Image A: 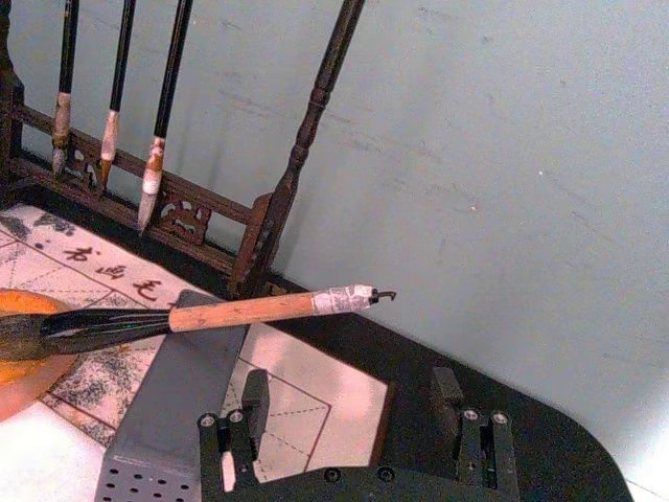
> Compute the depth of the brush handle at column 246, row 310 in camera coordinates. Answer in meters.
0.228 m.
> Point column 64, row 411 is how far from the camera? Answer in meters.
0.243 m.
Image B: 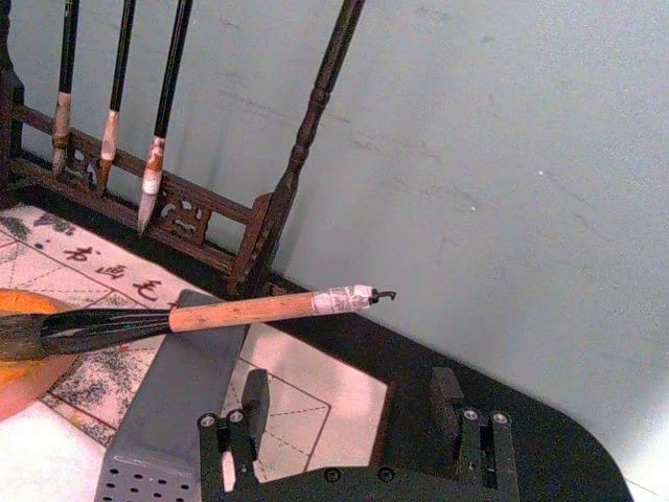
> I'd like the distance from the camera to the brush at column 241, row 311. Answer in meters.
0.229 m.
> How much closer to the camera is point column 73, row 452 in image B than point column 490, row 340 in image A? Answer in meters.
0.203 m.
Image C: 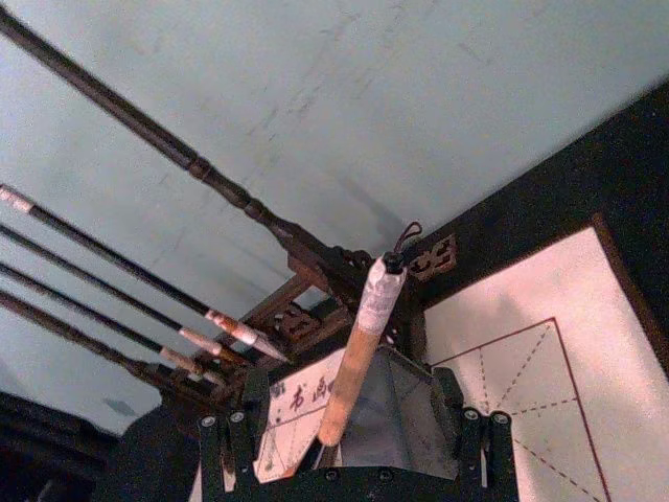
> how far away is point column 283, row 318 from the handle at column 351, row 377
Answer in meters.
0.143 m.
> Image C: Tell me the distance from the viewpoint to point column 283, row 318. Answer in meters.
0.331 m.
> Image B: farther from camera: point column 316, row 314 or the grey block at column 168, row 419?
Point column 316, row 314.
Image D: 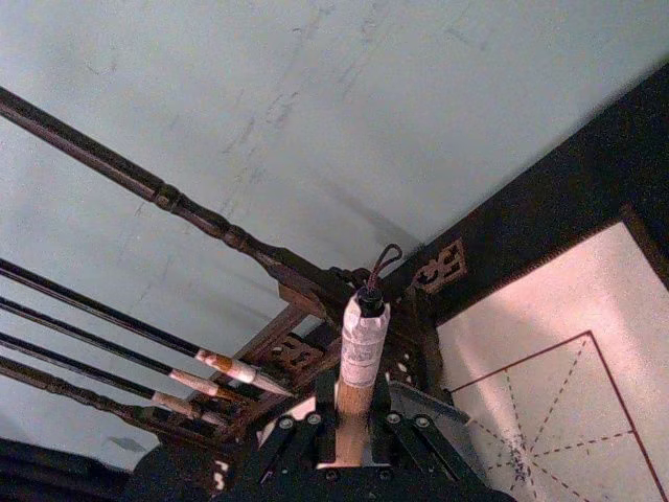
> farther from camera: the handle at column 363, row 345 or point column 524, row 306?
Point column 524, row 306.
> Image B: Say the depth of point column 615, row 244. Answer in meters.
0.365 m.
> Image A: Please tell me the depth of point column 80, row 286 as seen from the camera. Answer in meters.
0.336 m.
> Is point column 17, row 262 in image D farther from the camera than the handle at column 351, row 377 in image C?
Yes.
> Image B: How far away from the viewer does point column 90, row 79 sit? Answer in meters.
0.449 m.
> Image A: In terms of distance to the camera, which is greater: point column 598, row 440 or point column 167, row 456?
Point column 598, row 440.
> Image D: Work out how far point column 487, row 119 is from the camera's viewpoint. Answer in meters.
0.293 m.
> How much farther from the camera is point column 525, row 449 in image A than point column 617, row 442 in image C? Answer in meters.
0.184 m.
